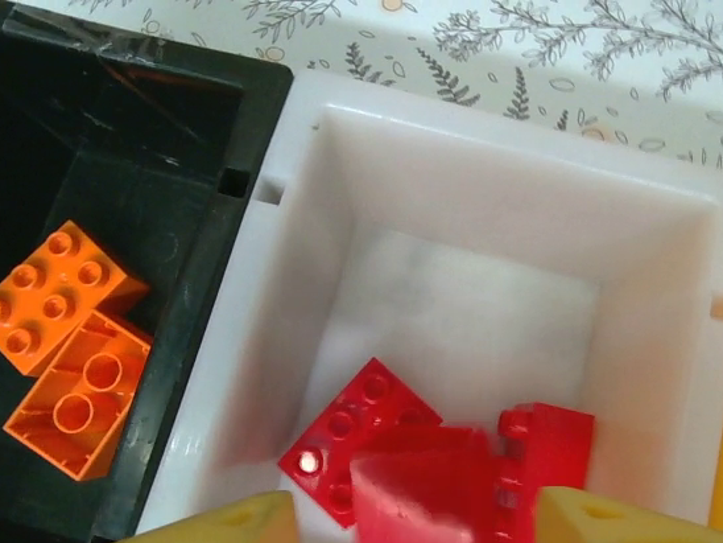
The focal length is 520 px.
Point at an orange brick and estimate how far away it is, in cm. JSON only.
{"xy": [69, 278], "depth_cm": 17.7}
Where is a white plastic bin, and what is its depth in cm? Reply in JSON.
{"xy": [511, 263], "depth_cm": 20.3}
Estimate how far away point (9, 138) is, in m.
0.179
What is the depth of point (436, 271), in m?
0.202
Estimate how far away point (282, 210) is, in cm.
12.5
